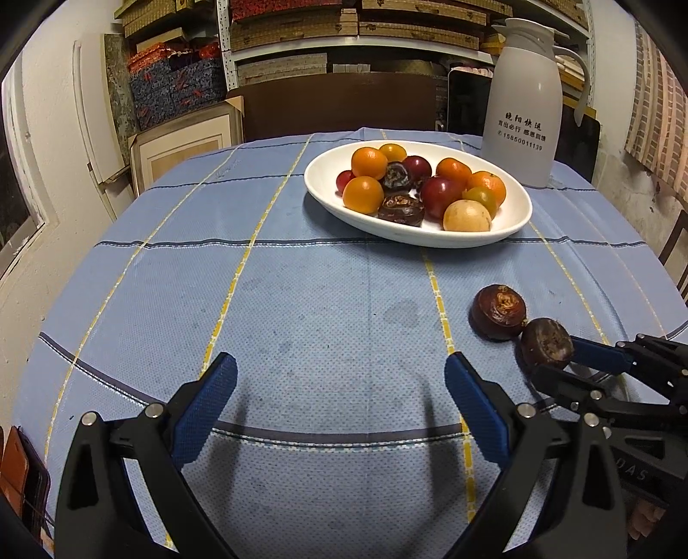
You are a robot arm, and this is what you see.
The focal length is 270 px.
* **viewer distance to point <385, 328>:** 166 mm
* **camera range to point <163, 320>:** 178 mm
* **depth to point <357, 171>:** 240 mm
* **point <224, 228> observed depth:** 262 mm
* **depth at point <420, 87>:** 843 mm
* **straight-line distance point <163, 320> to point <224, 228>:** 124 mm
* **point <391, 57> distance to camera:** 825 mm
